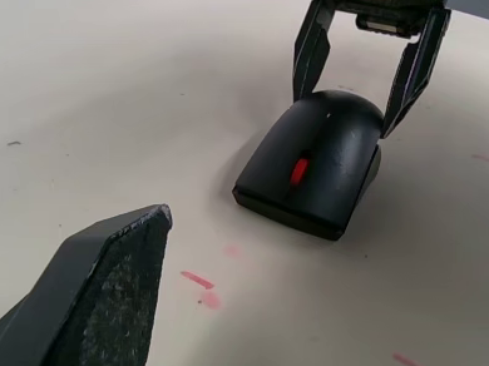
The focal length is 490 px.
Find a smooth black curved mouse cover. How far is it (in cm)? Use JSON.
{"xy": [310, 169], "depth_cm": 23.4}
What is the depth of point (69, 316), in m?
0.060
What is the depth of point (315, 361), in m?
0.170
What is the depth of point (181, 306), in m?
0.179
